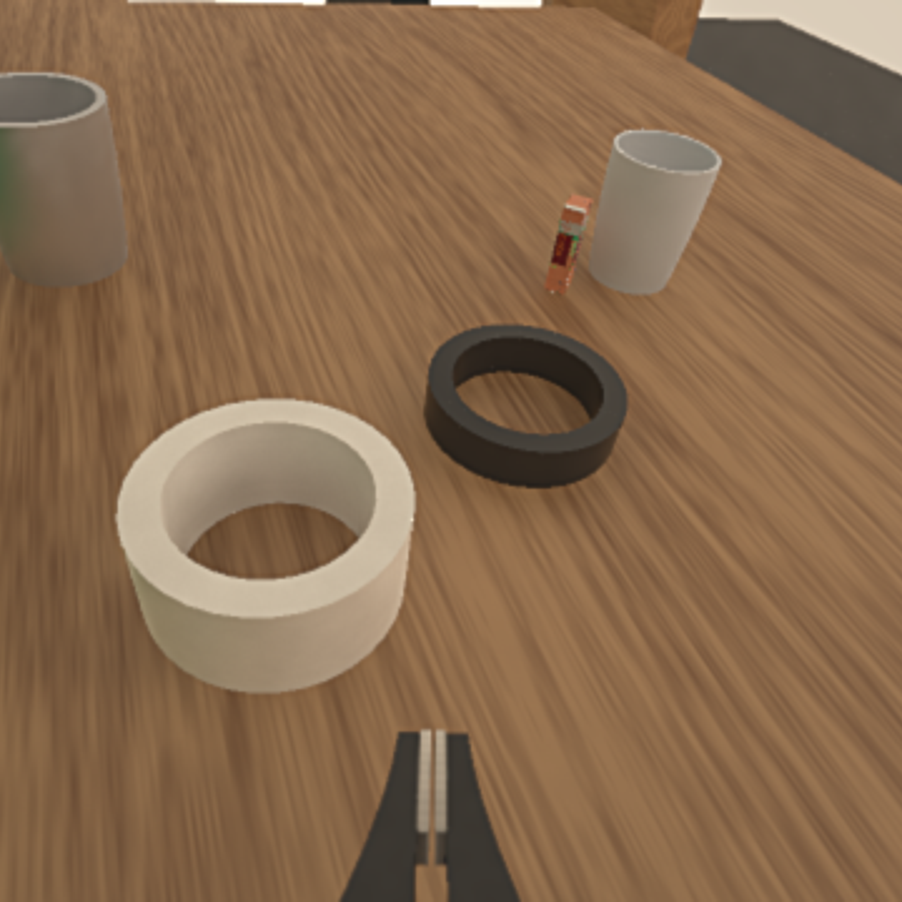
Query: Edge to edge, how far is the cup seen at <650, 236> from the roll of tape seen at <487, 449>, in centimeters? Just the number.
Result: 10.3
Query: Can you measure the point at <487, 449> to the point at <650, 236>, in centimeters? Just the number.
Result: 20.4
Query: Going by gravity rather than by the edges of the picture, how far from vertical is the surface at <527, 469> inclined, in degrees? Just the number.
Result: 0
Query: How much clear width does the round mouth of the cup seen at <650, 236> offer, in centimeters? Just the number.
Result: 6.0
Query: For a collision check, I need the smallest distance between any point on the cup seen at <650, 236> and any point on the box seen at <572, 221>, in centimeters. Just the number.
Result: 1.4
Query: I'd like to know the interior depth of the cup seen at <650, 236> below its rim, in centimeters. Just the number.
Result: 7.5
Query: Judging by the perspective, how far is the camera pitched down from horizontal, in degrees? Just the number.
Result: 44
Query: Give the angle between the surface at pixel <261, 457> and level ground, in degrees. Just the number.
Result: 90
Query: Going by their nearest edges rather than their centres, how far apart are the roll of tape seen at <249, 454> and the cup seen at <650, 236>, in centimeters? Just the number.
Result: 24.8
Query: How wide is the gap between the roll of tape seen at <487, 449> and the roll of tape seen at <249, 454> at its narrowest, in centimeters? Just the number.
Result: 5.1
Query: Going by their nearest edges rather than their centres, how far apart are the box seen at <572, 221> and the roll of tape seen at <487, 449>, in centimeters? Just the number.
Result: 8.0
